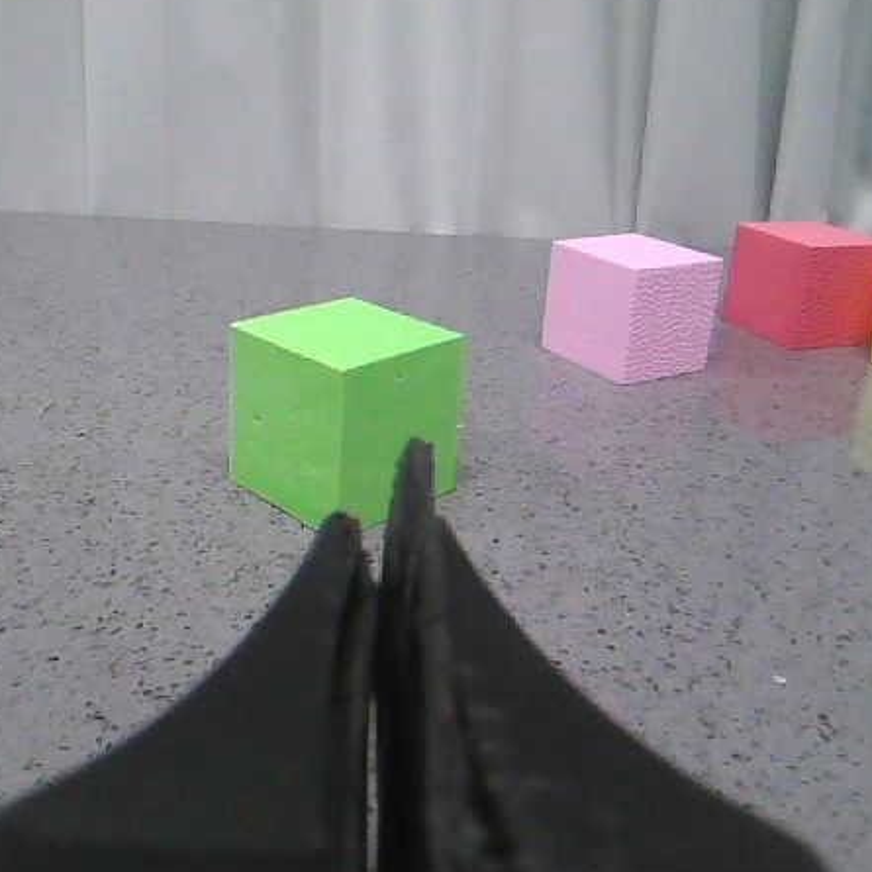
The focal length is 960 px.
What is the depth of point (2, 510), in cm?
33.2
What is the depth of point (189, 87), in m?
0.759
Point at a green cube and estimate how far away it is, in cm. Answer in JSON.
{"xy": [343, 379], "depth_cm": 30.4}
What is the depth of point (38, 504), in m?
0.337
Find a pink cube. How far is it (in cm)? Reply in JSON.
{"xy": [631, 296], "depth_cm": 46.5}
